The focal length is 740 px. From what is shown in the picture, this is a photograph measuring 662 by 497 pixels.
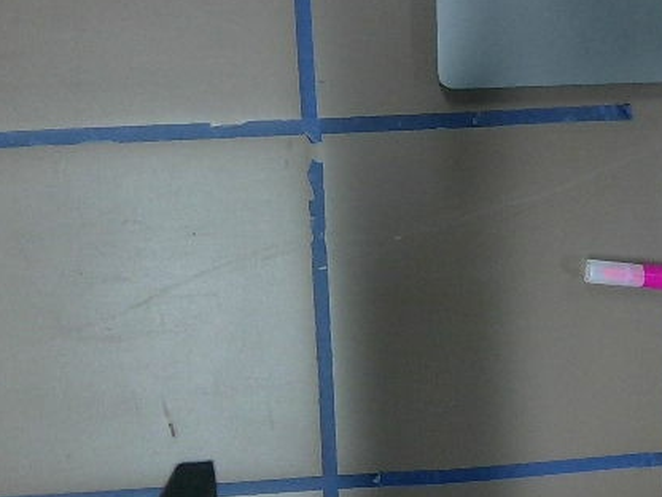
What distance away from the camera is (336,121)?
463 millimetres

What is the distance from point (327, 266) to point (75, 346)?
17.1 cm

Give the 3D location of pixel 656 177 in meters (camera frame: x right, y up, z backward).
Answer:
(0.213, 0.046, -0.466)

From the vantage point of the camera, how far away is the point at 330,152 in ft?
1.531

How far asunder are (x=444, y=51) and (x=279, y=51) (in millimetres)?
103

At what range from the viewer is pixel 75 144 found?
0.468 m

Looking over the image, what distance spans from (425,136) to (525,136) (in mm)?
65

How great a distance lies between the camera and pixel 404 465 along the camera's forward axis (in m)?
0.508

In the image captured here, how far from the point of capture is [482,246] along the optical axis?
0.477m

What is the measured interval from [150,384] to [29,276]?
10.4 centimetres

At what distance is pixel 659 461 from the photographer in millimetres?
506

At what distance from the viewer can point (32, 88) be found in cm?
46.2

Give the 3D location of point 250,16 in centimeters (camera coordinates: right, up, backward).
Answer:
(-5.0, 14.3, -45.1)

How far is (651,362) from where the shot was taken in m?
0.491

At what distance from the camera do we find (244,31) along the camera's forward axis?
0.453 meters

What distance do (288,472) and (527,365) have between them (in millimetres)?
176

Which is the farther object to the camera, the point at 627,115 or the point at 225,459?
the point at 225,459

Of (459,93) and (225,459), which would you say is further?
(225,459)

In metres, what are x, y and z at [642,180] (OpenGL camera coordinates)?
(0.203, 0.044, -0.467)

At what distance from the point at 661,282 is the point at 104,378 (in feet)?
1.215
